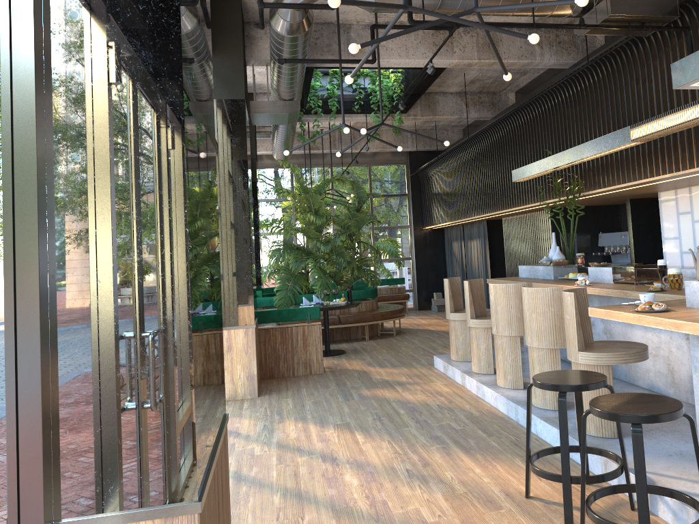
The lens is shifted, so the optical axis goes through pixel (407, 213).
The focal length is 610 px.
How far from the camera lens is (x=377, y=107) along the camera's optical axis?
10.8 m

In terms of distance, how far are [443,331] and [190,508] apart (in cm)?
934

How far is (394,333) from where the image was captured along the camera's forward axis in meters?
10.8

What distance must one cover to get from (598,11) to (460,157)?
6.97 meters

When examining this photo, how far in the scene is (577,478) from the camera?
3.16 m

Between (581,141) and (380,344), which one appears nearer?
(581,141)

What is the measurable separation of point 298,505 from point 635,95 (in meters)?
4.99

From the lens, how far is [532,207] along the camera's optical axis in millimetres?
9059

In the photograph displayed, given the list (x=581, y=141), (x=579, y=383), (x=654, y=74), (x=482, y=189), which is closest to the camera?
(x=579, y=383)

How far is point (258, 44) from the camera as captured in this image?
7550mm

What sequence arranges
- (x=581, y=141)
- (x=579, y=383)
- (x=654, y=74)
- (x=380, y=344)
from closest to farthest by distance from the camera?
(x=579, y=383), (x=654, y=74), (x=581, y=141), (x=380, y=344)

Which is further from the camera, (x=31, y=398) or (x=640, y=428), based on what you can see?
(x=640, y=428)

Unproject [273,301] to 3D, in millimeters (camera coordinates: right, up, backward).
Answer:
(-2296, -1517, -10400)

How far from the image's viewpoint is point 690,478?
10.8 feet

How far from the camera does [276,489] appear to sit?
388cm

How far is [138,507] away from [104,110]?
115 centimetres

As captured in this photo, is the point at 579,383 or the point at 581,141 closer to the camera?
the point at 579,383

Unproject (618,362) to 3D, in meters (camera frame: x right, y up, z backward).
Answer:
(1.39, -0.98, -4.00)

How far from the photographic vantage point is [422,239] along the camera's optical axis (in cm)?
1530

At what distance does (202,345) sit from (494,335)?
4.14 m

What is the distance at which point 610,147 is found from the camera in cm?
569

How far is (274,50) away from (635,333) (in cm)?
441

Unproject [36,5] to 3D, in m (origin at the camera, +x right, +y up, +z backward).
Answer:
(-1.05, 0.59, -1.72)
